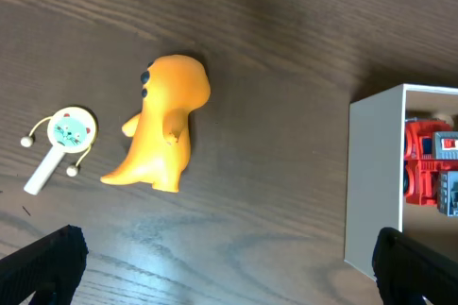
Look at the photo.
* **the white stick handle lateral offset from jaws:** 18.4 centimeters to the left
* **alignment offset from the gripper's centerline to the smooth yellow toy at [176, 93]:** 4.7 centimeters to the left and 2.1 centimeters down
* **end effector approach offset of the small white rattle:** 23.4 centimeters
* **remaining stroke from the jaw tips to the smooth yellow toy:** 21.1 centimeters
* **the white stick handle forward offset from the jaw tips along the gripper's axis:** 21.2 centimeters
